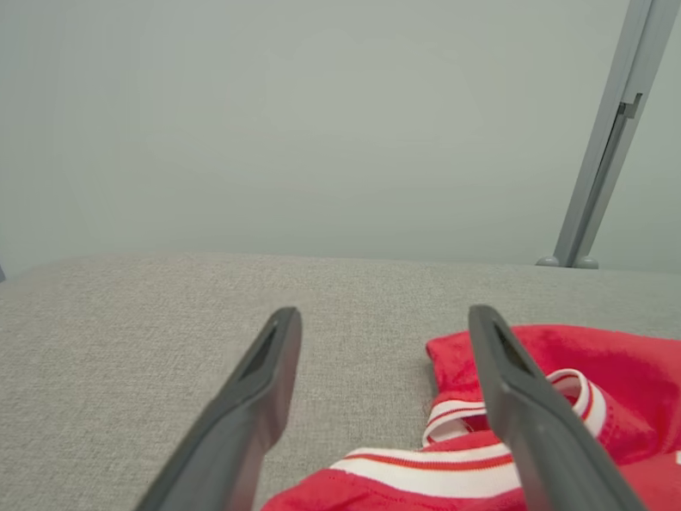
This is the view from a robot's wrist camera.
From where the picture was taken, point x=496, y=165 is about 62.4 centimeters away.
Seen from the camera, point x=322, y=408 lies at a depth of 22.9 centimeters.
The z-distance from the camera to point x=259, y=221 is 70.1 centimeters.
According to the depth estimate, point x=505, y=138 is 60.6 centimeters from the camera.
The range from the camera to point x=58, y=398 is 24.6 centimeters.
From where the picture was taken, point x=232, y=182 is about 67.5 centimeters away.
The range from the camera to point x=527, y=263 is 69.3 centimeters.
